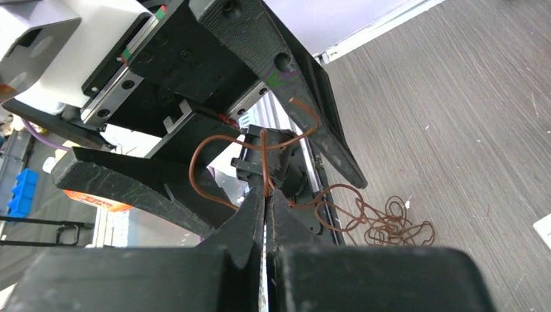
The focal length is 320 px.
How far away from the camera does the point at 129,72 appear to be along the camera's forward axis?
139 millimetres

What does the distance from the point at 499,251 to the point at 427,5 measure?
43.2 cm

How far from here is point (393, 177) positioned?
0.468 meters

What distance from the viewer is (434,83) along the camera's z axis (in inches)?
19.58

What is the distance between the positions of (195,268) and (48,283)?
0.049ft

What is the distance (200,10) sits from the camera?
115mm

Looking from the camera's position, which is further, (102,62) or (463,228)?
(463,228)

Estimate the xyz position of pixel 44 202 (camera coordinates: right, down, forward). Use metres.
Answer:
(-2.005, 0.402, 2.726)

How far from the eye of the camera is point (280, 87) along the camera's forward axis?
14.2 centimetres

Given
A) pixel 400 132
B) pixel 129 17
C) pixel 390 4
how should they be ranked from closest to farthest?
pixel 129 17, pixel 400 132, pixel 390 4

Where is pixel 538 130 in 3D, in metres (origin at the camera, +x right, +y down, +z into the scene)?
(0.328, -0.032, 0.400)

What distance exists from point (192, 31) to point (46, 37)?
53 mm

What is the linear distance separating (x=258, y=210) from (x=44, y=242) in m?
2.941

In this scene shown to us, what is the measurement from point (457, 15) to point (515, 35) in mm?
97

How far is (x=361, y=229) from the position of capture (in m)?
0.461

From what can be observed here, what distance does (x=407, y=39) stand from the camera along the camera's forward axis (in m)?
0.558

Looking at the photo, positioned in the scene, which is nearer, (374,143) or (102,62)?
(102,62)

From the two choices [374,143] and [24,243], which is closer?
[374,143]

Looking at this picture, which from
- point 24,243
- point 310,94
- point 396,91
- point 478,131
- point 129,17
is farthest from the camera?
point 24,243

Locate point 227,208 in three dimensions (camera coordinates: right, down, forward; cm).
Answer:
(-3.1, 3.4, 20.8)

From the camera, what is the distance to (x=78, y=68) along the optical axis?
13.3cm

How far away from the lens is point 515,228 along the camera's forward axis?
37.0 centimetres

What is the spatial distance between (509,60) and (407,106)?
0.482ft
